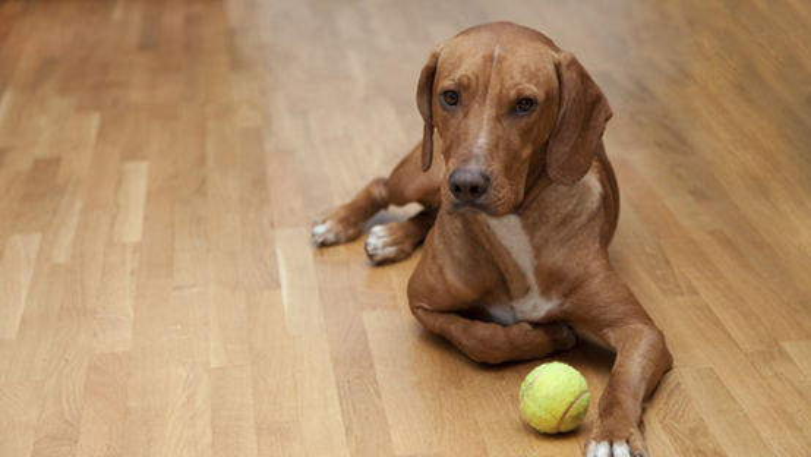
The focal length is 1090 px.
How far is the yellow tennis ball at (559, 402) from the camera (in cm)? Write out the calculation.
Edge pixels: (553, 361), (553, 434)
Actual size ≈ 16.7 cm
Apparent size = 434 - 361 = 73 px
Distance from the camera = focal length * actual size / apparent size = 1090 * 16.7 / 73 = 249.4 cm
